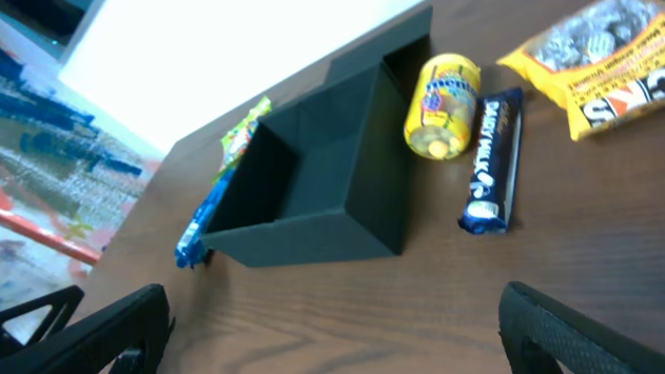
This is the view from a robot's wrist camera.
Of the pair the surface at (386, 38) and the surface at (261, 273), the one farther out is the surface at (386, 38).
The depth at the surface at (407, 123) is 0.30 m.
Straight-line distance, the surface at (407, 123) to the surface at (385, 358): 0.19 m.
The camera is separated from the surface at (96, 190) by 1.06 m.
